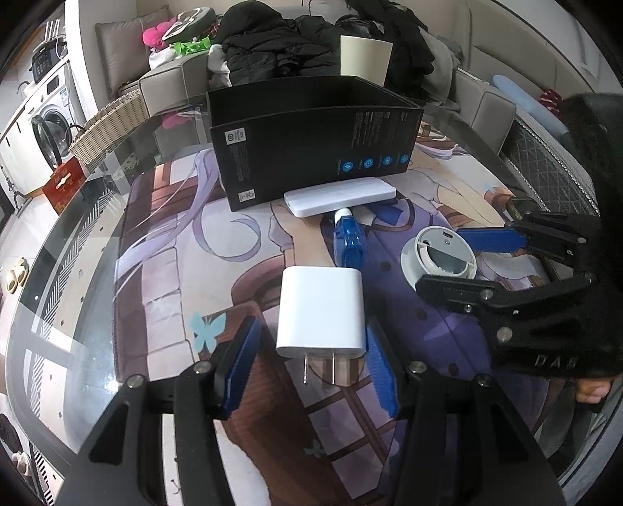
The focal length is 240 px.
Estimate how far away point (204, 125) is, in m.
0.311
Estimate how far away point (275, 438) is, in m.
0.094
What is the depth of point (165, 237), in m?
0.166
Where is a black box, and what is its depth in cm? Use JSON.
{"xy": [284, 134], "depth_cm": 14.6}
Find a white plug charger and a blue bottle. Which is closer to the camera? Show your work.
White plug charger: pixel (321, 306), depth ≈ 10.9 cm
Blue bottle: pixel (349, 238), depth ≈ 13.5 cm
Compare the depths: 10.9 < 13.5
Closer to the camera: white plug charger
